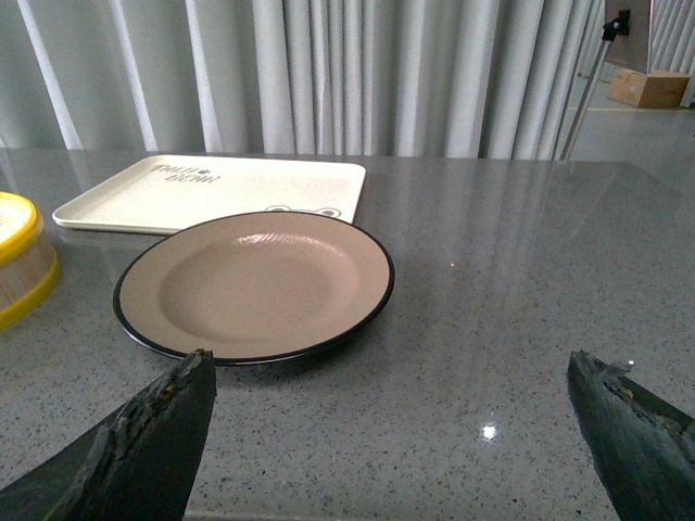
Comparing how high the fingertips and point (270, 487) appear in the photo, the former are higher.
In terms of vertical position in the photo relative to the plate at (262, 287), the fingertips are further down.
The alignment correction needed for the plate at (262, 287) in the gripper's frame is 8.7 cm to the left and 14.4 cm down.
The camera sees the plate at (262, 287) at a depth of 39.3 cm.
